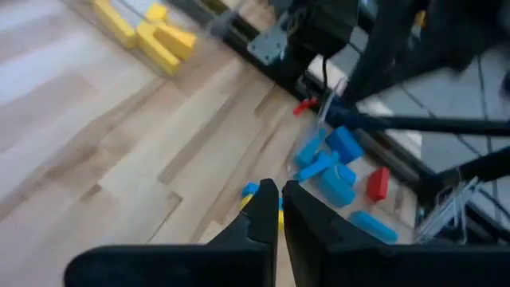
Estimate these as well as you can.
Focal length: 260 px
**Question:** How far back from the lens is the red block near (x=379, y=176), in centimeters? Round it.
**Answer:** about 45 centimeters

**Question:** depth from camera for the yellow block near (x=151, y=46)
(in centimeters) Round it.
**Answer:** about 37 centimeters

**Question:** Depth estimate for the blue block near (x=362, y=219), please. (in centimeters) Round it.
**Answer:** about 39 centimeters

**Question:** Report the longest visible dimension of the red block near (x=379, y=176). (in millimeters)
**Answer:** about 59 millimeters

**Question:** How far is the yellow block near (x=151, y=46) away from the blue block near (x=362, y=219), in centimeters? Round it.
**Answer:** about 41 centimeters

